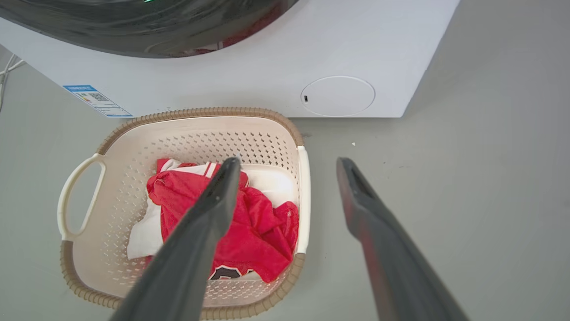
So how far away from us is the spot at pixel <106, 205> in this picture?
36.0 centimetres from the camera.
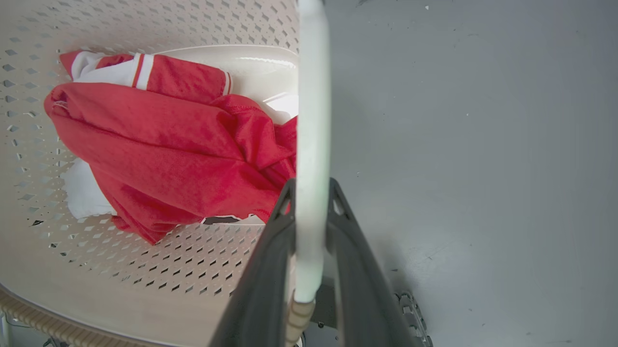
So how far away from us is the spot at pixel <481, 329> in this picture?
44.5 centimetres from the camera.
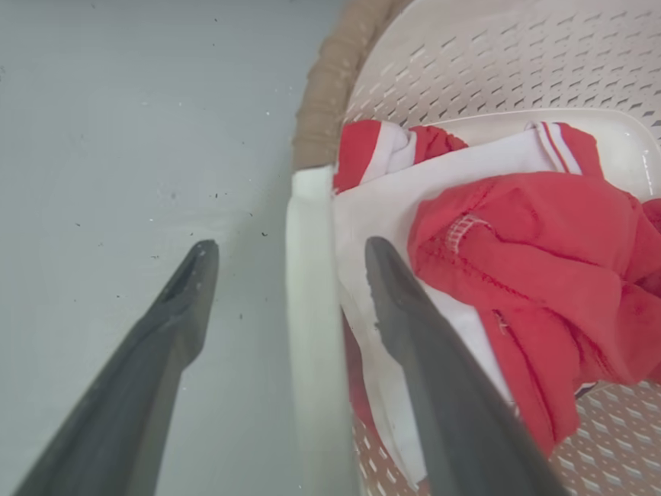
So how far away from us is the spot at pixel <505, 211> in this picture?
17.6 centimetres from the camera.
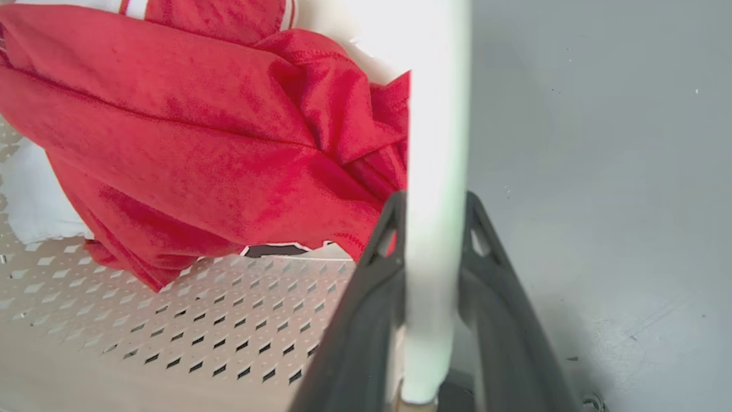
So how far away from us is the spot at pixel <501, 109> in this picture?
44.5 centimetres from the camera.
